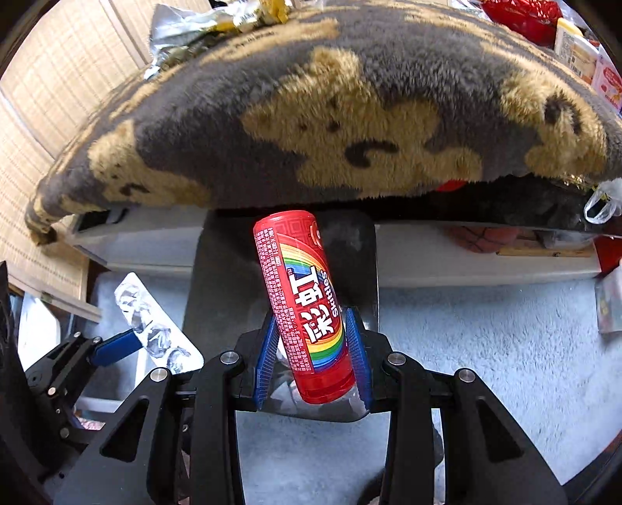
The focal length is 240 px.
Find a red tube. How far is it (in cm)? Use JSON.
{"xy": [292, 258], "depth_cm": 10.0}
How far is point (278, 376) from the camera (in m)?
0.18
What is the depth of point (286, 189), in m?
0.17
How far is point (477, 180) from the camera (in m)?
0.13
